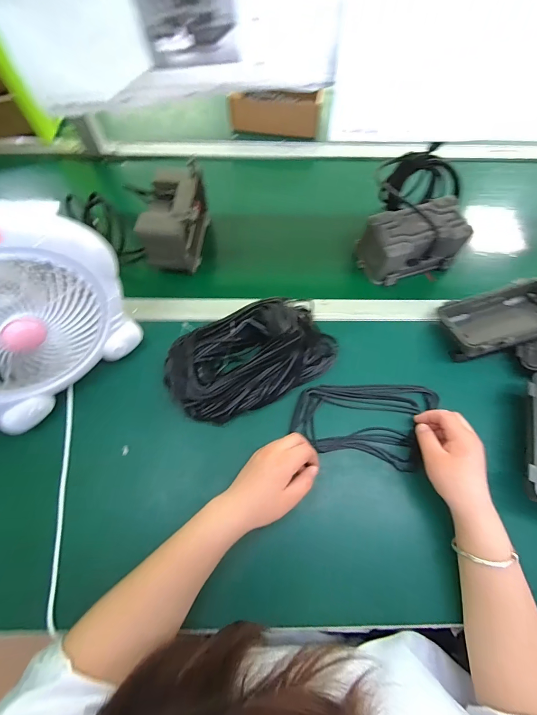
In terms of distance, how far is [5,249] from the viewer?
319 millimetres

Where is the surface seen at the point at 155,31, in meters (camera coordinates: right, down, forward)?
(-0.083, -0.242, 0.236)

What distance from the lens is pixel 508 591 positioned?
33.0cm

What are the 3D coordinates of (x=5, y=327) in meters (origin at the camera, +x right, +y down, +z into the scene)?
(-0.277, -0.032, 0.350)

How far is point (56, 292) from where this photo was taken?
1.245ft

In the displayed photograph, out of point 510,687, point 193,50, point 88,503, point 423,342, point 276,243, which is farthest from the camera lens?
point 276,243

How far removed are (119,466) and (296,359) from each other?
0.906 ft

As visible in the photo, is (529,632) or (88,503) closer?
(529,632)

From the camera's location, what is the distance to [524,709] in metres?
0.30

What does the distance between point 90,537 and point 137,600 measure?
116 mm

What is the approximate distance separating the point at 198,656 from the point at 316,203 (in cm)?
90.6

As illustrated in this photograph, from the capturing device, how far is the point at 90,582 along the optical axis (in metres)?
0.38

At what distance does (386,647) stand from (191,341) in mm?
386

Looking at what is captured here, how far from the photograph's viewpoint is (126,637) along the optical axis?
0.31 m

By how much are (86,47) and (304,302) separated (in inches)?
14.87

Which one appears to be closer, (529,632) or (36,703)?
(36,703)

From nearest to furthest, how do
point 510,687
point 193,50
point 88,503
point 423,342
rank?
point 193,50 → point 510,687 → point 88,503 → point 423,342

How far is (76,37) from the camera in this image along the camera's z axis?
0.24m

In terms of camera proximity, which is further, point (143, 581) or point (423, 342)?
point (423, 342)

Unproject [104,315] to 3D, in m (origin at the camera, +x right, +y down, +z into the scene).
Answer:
(-0.222, -0.057, 0.445)

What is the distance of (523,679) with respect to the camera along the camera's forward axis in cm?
30.7

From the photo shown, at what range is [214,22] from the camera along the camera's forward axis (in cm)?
23.5

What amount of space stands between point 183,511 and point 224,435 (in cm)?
10.4
